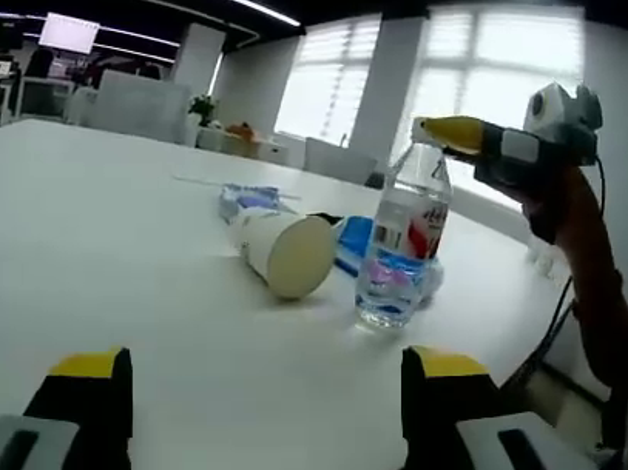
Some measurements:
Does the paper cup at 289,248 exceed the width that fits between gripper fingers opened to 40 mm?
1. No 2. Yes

2. Yes

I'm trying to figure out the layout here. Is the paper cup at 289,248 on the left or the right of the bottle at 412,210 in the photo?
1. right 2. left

2. left

